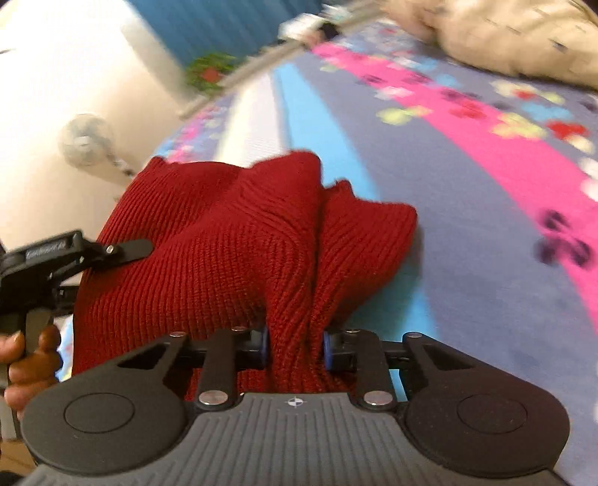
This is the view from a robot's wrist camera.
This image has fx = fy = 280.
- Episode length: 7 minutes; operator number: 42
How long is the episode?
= The episode is 7 minutes long.
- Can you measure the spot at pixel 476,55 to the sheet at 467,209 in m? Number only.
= 0.399
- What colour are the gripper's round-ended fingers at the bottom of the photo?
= The gripper's fingers are black.
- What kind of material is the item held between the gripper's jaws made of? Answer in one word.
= Fabric
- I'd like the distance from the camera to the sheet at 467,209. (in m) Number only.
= 0.226
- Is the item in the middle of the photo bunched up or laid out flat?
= Bunched up
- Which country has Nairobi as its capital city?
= Nairobi is the capital city of Kenya.
